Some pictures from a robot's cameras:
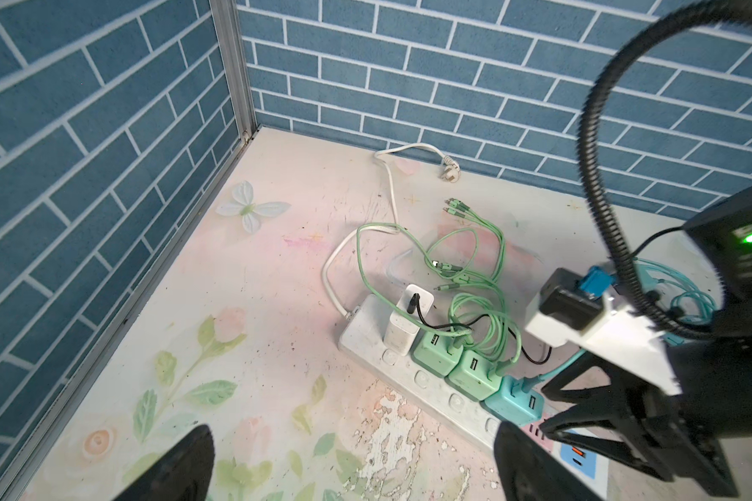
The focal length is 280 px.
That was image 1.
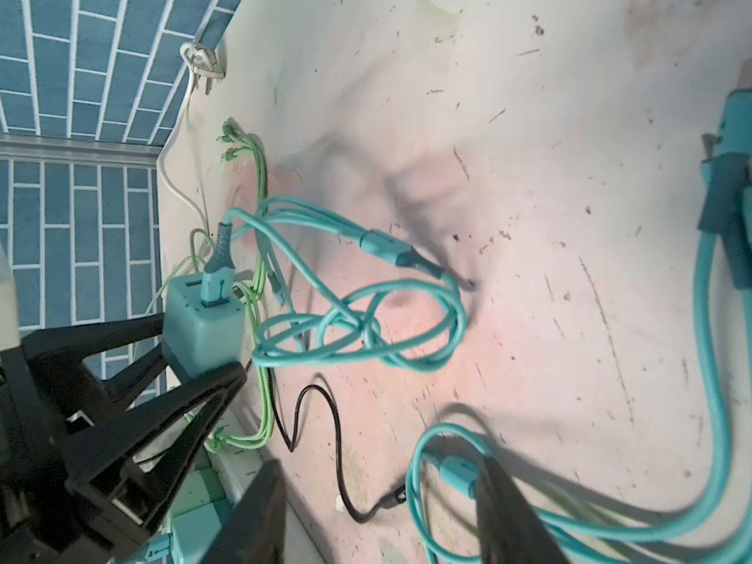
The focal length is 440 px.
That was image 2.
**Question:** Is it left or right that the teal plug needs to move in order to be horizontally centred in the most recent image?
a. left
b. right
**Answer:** b

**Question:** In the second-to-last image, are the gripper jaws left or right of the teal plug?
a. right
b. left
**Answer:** b

